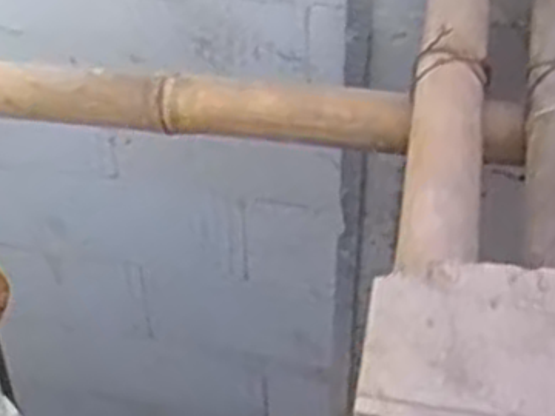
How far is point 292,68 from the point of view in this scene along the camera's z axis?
1722 mm

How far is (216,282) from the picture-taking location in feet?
6.732

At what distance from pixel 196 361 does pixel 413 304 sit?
1.381 m

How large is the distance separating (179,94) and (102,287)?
3.045 feet

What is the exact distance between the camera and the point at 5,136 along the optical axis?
1959 millimetres

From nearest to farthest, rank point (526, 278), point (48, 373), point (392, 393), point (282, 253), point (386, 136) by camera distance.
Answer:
1. point (392, 393)
2. point (526, 278)
3. point (386, 136)
4. point (282, 253)
5. point (48, 373)

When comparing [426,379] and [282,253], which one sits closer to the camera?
[426,379]

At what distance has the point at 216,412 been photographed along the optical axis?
2.293m

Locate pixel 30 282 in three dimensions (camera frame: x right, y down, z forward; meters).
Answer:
(-0.501, 0.151, 2.188)

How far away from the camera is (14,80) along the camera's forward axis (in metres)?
1.329

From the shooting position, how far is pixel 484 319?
34.16 inches

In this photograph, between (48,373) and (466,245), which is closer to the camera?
(466,245)

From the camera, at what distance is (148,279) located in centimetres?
209.6

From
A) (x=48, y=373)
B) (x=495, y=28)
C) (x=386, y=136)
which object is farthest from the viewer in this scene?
(x=48, y=373)

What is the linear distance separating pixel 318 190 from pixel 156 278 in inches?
17.02

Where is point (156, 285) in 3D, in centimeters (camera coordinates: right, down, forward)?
(-23.4, 15.0, 209.8)

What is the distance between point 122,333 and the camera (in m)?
2.207

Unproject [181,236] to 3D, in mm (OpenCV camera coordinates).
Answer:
(-179, 53, 2010)

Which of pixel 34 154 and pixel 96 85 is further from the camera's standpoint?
pixel 34 154

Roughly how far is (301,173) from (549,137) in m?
0.767

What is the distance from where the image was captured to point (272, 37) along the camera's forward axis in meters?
1.691

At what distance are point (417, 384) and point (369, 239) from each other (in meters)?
1.038

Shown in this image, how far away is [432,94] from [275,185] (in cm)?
72.5
